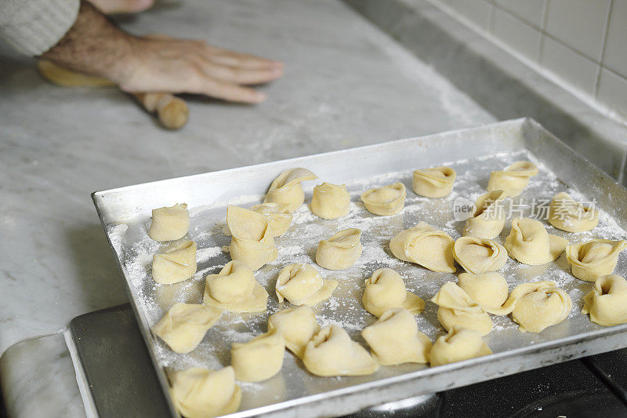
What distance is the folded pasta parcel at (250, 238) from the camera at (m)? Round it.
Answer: 0.67 metres
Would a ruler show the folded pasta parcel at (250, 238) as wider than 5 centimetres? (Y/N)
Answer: N
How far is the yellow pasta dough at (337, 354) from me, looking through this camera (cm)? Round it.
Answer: 56 centimetres
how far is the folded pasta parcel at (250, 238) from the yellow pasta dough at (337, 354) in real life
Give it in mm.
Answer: 142 millimetres
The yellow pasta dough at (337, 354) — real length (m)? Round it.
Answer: 0.05 metres
